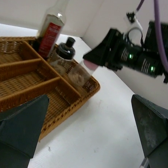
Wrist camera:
> How much does the wrist need to advance for the fingertips to be even with the pink cap at pixel [90, 65]? Give it in inches. A rough figure will do.
9
> Do we move right or left to line up with the brown shaker at pixel [67, 61]?
left
